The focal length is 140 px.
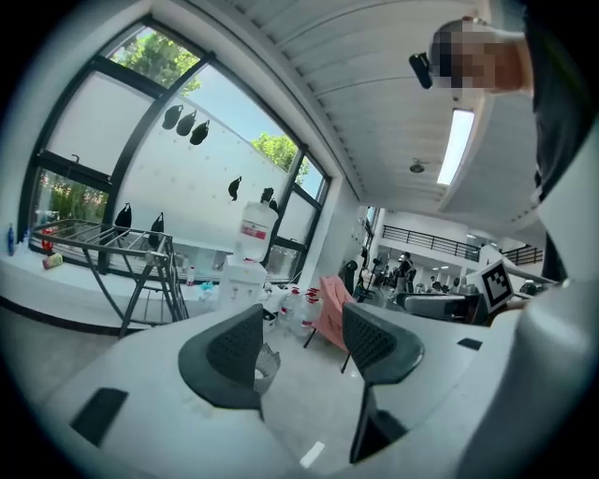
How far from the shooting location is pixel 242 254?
1.00 meters

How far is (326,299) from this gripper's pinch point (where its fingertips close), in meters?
1.43

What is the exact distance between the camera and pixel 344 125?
66.02 inches

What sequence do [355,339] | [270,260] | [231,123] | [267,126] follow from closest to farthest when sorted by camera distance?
[355,339], [231,123], [267,126], [270,260]

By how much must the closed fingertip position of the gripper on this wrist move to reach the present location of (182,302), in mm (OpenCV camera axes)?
(-925, 434, 703)

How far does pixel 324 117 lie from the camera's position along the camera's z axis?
1.56 metres

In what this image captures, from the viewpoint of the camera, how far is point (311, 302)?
167.3cm

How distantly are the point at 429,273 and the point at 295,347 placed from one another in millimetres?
6445

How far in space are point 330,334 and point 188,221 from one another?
181.2cm

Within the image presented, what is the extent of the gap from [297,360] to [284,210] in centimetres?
180.5

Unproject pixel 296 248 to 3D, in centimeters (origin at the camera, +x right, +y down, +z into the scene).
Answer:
(-13.0, 17.5, 236.9)

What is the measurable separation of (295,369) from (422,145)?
3.04 m

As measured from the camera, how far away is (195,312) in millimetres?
976

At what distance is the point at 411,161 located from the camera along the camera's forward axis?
5.821ft

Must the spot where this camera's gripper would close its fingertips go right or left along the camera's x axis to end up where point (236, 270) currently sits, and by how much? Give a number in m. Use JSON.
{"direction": "left", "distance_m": 0.479}

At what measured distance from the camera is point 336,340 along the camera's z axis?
1.27 meters

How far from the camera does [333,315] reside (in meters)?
1.32

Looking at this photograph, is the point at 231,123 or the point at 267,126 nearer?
the point at 231,123

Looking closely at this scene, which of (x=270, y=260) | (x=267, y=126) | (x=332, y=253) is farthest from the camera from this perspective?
(x=332, y=253)

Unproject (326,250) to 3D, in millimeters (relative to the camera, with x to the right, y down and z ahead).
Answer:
(381, 210, 2398)

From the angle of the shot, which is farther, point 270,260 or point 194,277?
point 270,260

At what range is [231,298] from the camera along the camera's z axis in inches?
37.01

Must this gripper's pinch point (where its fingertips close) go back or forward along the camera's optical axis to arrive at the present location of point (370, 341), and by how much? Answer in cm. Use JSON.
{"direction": "back", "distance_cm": 5.3}

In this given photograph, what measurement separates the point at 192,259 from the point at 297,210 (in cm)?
157.7

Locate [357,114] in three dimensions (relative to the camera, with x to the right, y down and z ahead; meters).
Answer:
(0.684, -1.596, 1.412)

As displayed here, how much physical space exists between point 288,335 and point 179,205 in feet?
6.02
